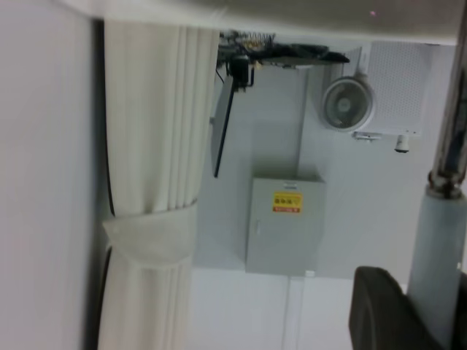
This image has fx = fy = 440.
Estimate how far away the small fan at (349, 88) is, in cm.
235.6
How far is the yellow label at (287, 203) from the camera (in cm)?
286.8
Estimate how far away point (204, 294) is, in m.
3.068
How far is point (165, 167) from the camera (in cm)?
68.8
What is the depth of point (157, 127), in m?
0.668
